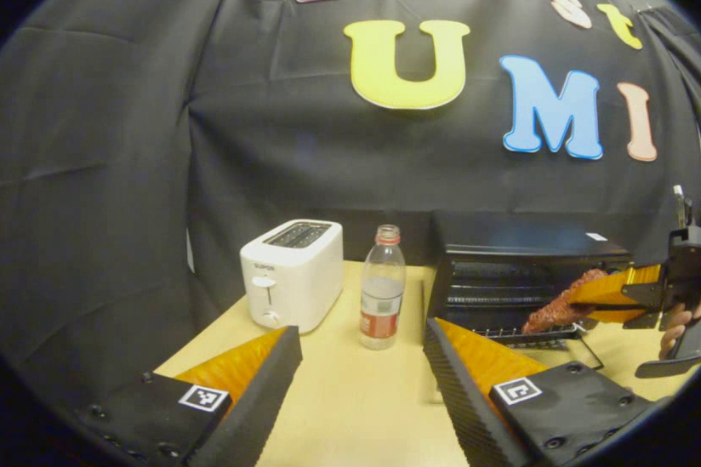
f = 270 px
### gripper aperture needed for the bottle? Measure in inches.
2.5 inches.

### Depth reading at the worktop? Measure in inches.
10.6 inches.

